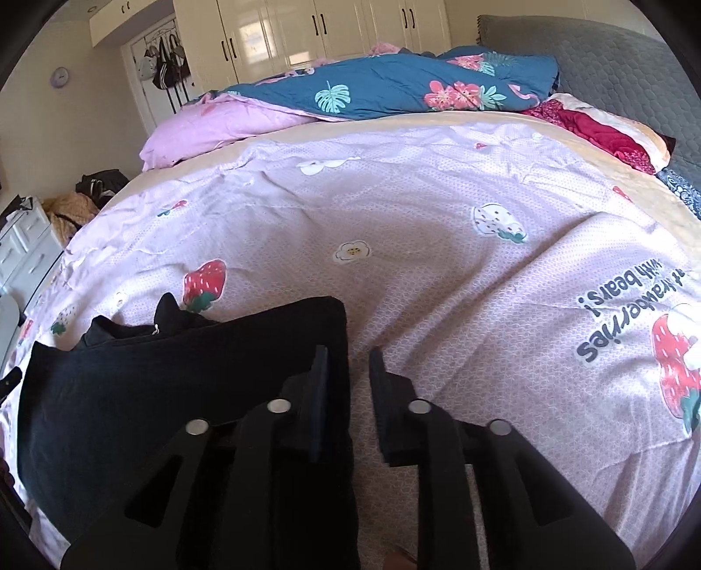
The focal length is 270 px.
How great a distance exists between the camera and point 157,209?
0.408 meters

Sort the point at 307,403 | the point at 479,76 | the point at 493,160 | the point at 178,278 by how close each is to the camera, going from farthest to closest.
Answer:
the point at 479,76 → the point at 493,160 → the point at 178,278 → the point at 307,403

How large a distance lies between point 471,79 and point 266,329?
0.920 metres

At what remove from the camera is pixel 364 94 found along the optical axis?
2.081ft

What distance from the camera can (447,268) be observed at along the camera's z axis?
196 mm

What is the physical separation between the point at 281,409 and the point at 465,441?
5.7cm

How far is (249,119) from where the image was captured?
76.8cm

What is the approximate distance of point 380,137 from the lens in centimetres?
42.4

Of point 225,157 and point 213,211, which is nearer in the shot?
point 213,211

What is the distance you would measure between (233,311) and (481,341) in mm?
186

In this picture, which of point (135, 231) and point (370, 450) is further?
point (135, 231)

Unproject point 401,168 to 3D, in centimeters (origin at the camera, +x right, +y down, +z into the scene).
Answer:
(6.9, -15.6, 32.3)

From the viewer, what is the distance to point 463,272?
19.0 cm

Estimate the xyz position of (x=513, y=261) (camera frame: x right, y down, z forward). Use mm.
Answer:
(132, -21, 186)

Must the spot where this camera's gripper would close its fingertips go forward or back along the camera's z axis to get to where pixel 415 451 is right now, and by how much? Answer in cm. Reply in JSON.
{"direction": "back", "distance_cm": 6.5}

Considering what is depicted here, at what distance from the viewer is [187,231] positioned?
325 mm

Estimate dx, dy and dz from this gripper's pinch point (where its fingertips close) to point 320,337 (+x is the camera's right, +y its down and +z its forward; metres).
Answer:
(-0.016, -0.010, 0.015)

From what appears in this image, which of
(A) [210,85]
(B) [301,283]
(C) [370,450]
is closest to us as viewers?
(C) [370,450]

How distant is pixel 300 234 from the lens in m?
0.268

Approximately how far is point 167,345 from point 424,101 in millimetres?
856

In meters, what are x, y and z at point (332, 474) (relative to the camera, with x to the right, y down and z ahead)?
(-0.007, 0.084, 0.101)

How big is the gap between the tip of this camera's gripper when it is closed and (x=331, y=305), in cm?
3.9

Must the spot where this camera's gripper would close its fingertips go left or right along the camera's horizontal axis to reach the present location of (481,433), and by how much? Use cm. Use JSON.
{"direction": "right", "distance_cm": 4.0}

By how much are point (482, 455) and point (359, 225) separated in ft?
0.751

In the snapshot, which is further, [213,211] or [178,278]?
[213,211]

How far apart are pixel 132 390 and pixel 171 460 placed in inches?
6.33

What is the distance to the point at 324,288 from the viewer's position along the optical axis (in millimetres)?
210
